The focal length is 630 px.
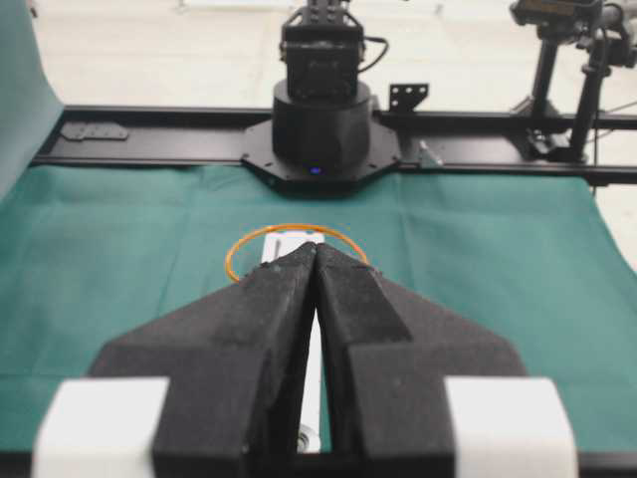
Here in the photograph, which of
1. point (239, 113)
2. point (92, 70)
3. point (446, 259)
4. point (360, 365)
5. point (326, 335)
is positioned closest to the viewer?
point (360, 365)

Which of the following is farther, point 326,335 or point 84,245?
point 84,245

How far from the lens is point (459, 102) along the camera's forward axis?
2689 mm

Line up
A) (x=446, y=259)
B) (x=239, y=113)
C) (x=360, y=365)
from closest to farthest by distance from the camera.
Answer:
(x=360, y=365) → (x=446, y=259) → (x=239, y=113)

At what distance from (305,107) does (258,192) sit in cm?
10.9

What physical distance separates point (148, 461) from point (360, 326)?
0.029 meters

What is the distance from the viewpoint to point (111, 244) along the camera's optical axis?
63.1cm

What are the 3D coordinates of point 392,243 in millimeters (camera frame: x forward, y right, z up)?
(642, 87, -9)

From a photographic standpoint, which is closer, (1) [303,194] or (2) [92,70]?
(1) [303,194]

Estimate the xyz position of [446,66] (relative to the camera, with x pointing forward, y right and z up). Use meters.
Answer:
(2.986, 0.657, 0.797)

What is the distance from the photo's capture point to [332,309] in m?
0.082

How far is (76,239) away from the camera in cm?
63.6

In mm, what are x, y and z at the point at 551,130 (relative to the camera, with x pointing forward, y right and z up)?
(881, 341, 145)

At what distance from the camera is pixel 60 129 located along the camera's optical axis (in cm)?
83.4

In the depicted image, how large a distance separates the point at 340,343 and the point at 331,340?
0.014m

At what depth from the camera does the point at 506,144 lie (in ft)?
2.753

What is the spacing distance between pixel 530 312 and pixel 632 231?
5.473ft

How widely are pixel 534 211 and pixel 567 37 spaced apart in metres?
0.213

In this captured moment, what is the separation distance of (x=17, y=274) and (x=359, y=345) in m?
0.589

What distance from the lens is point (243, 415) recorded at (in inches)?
2.16

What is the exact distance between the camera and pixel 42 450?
0.053 m

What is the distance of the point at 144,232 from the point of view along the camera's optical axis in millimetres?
650

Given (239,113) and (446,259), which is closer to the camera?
(446,259)
